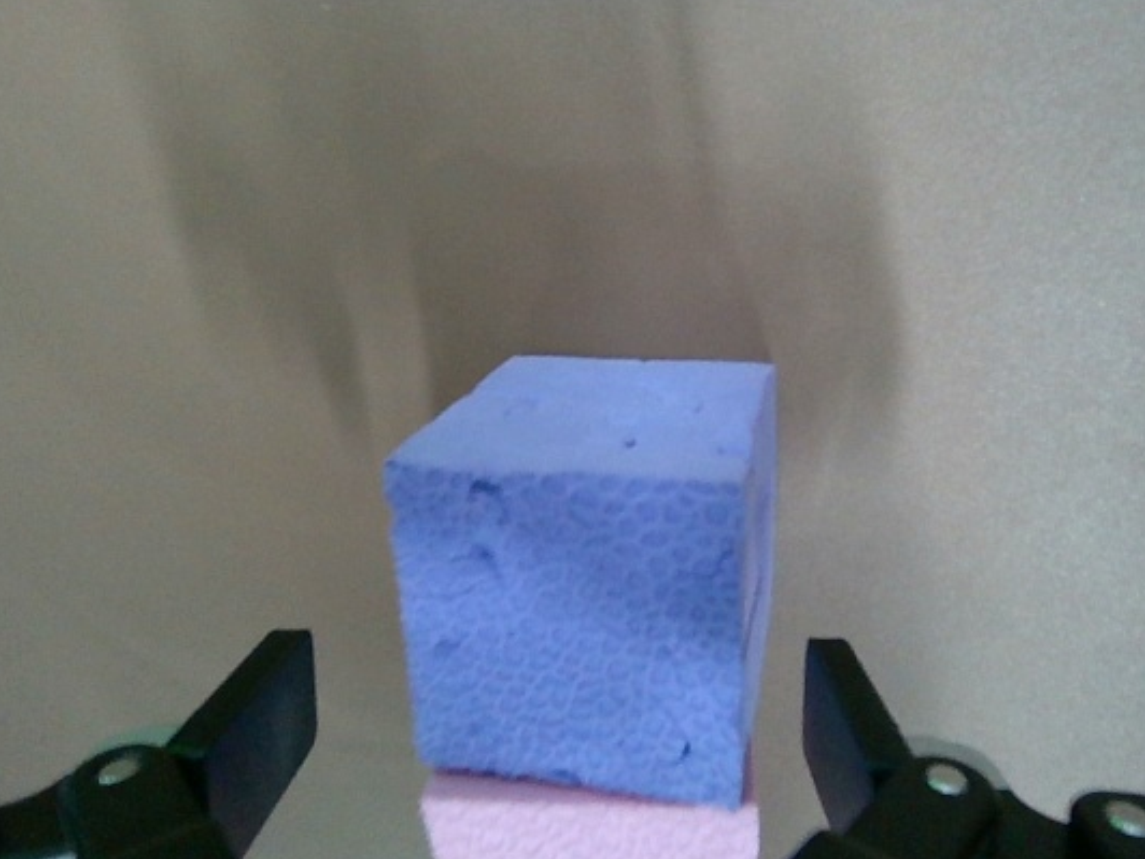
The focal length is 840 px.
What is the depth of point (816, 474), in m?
0.180
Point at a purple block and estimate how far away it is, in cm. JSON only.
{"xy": [588, 569], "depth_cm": 12.8}
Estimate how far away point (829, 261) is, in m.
0.164
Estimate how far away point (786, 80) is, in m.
0.155
